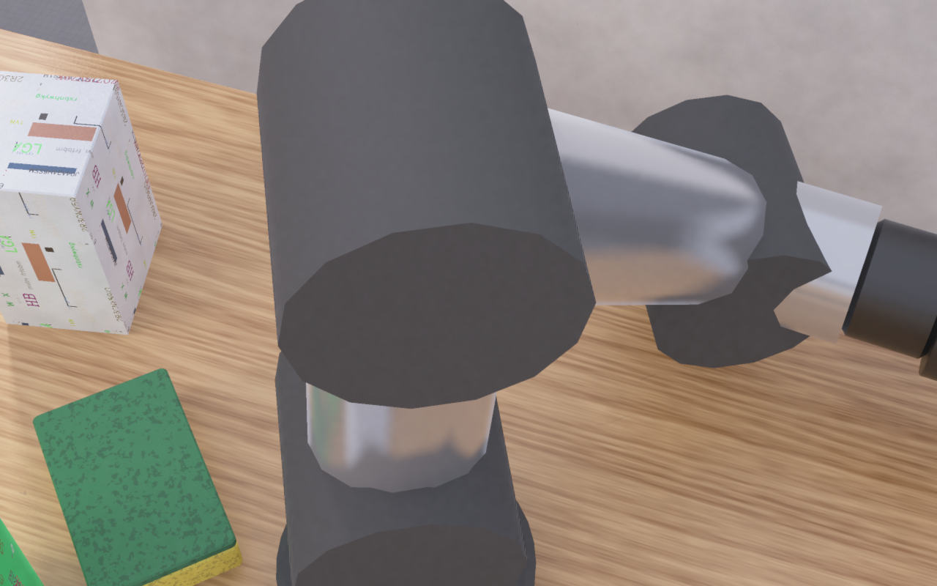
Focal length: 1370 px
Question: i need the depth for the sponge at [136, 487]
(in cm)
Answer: It's roughly 67.2 cm from the lens.

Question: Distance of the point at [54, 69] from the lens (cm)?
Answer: The depth is 87.5 cm.

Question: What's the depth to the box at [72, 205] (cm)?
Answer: It's roughly 66.4 cm from the lens.

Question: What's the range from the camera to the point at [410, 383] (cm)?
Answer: I'd estimate 42.3 cm.

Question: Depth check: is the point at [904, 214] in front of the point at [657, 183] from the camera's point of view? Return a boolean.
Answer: False

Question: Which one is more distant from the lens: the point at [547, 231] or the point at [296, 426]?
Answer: The point at [296, 426] is further away.

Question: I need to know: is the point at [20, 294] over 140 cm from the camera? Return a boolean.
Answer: False

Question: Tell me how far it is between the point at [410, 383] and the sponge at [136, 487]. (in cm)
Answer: It's about 29.5 cm.

